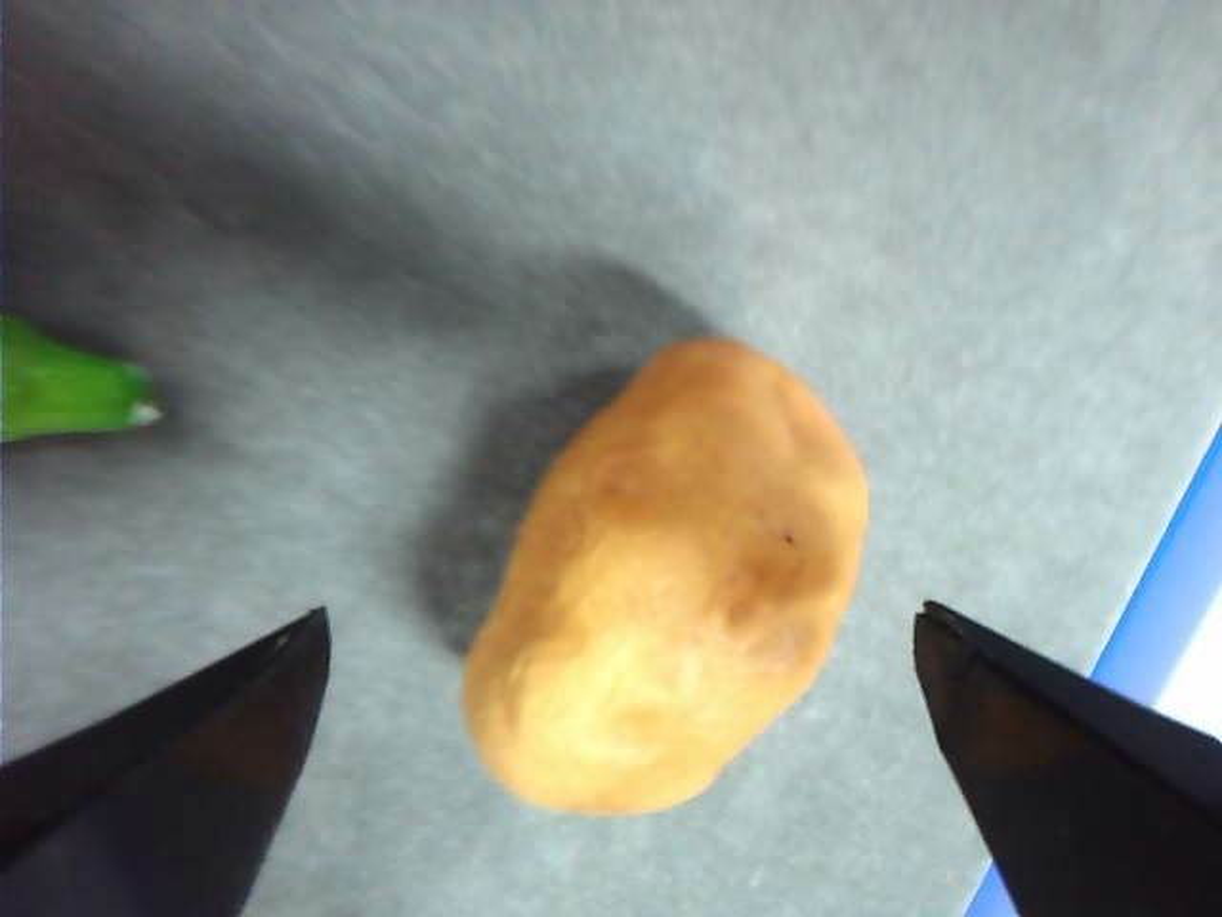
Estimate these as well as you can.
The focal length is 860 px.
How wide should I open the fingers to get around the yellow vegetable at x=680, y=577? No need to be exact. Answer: Just about 6 cm.
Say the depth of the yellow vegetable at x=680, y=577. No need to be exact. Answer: Roughly 14 cm from the viewpoint.
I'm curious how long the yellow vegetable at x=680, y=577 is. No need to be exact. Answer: around 9 cm
